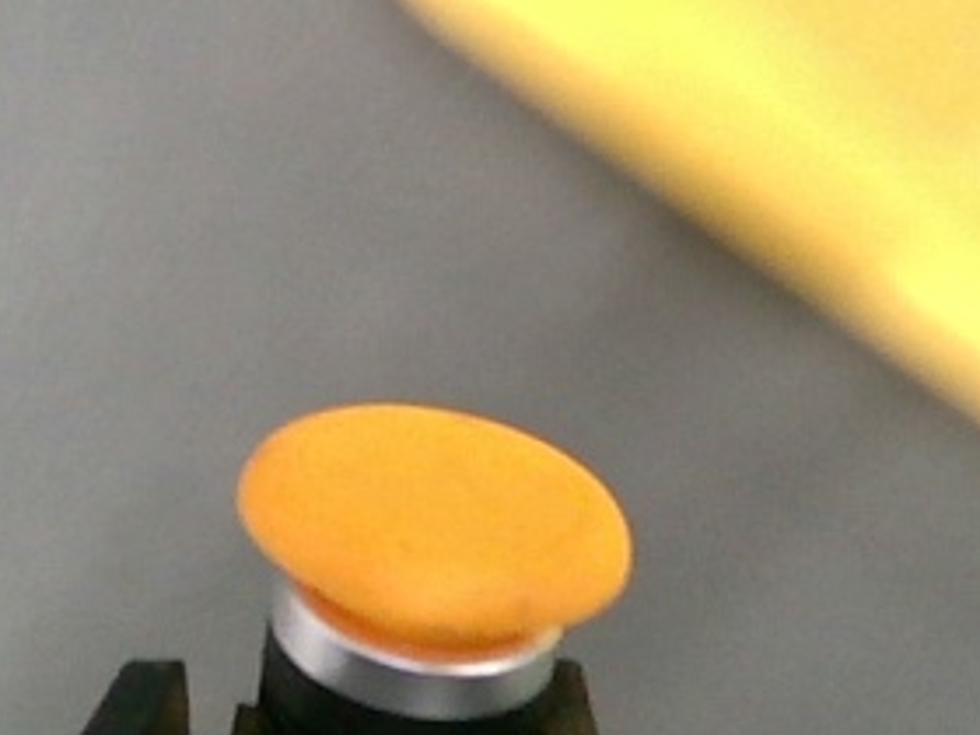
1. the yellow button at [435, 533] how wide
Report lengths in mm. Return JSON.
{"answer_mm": 38}
